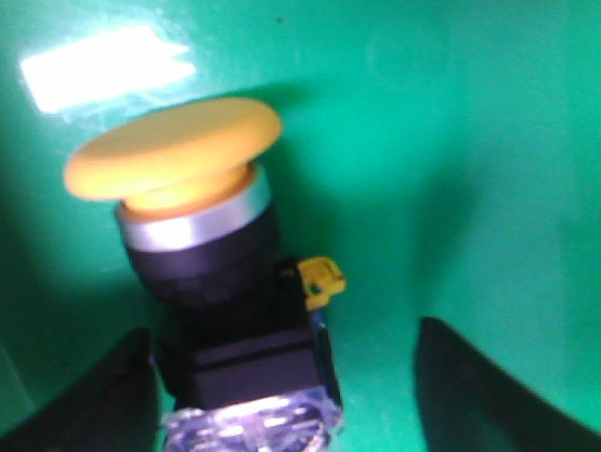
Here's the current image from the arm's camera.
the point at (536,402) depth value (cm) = 8.2
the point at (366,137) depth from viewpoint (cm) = 11.5
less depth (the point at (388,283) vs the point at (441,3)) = point at (441,3)
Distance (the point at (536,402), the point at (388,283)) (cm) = 5.0
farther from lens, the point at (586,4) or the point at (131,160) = point at (586,4)
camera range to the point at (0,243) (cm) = 11.6
